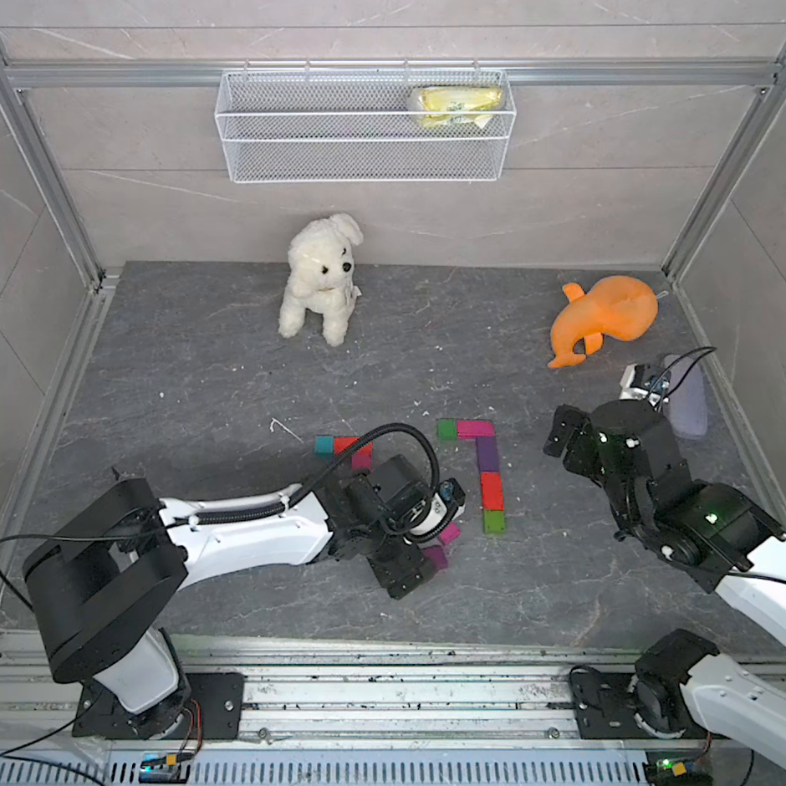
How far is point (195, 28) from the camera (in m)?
0.90
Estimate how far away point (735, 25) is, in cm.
90.3
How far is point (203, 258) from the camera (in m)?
1.24
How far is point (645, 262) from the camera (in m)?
1.28
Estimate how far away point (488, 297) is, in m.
1.19
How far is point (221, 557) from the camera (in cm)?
49.8
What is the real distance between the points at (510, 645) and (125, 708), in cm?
47.9
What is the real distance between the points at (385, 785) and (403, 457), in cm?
38.5
